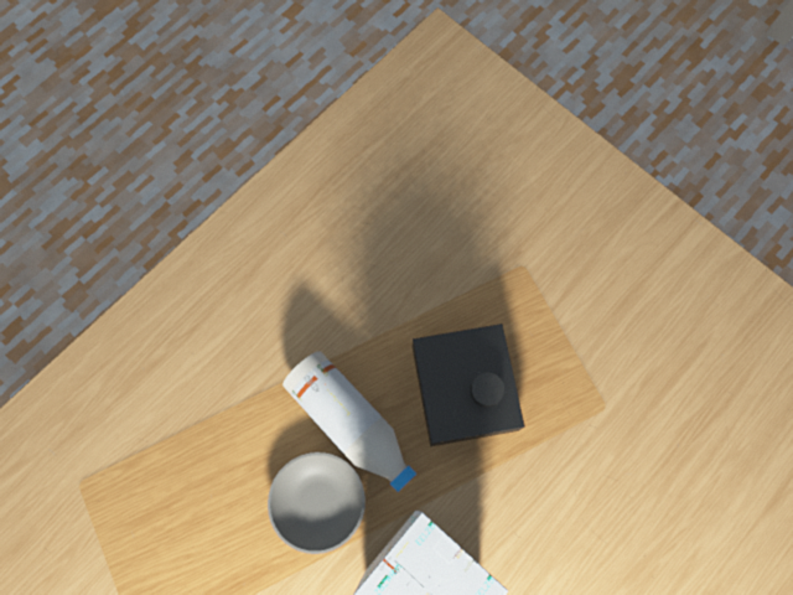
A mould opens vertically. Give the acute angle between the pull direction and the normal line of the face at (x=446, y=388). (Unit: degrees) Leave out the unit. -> 0
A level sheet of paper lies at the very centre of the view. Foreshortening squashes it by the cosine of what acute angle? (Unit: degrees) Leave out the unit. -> 16
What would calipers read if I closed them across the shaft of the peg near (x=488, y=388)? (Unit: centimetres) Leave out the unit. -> 3.7
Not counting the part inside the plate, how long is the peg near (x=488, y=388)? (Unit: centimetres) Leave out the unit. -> 2.0
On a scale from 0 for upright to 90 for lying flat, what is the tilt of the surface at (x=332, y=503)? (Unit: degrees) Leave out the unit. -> 90
